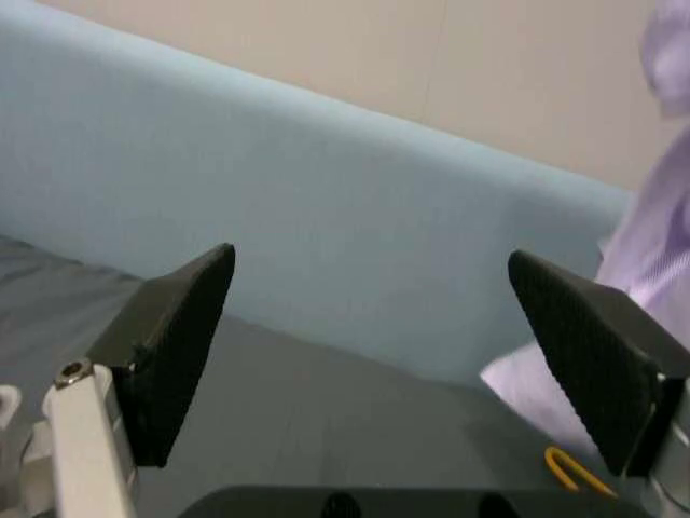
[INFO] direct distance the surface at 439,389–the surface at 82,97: 83.2 centimeters
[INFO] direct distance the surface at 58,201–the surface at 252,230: 41.2 centimeters
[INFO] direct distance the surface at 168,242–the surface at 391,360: 49.9 centimeters
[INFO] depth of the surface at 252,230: 70.6 centimeters
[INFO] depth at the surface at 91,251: 73.3 centimeters
